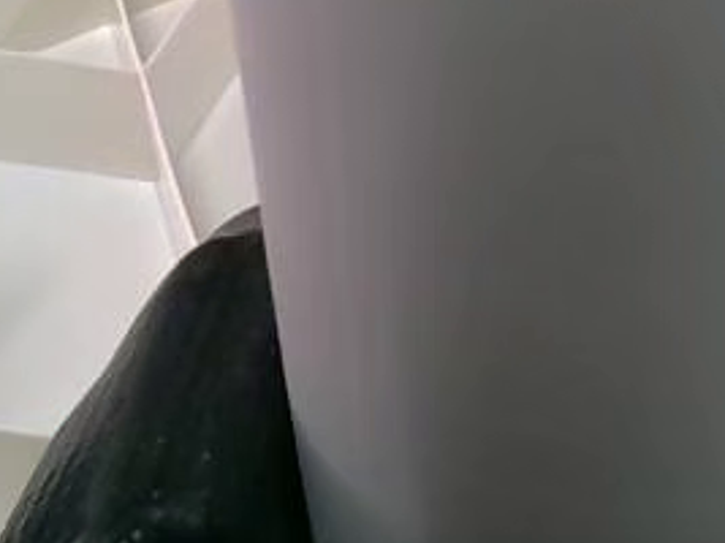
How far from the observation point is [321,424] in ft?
0.20

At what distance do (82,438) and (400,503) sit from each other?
1.8cm

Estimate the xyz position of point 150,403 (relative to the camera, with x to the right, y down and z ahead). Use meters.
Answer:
(-0.012, 0.007, 0.063)

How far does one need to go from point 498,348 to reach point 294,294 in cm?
1.2

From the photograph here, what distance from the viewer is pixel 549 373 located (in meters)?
0.05

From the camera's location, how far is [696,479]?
0.184ft

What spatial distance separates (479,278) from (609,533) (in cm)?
1.6

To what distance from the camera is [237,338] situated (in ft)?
0.22

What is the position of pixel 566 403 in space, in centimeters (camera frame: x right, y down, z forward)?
(1.0, 0.6, 5.4)

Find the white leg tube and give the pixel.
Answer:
(604, 28)

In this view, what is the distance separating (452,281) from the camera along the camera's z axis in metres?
0.05

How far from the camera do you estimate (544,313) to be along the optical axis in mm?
52

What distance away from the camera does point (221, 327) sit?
6.7 centimetres

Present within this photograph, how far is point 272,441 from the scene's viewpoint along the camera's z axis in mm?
63
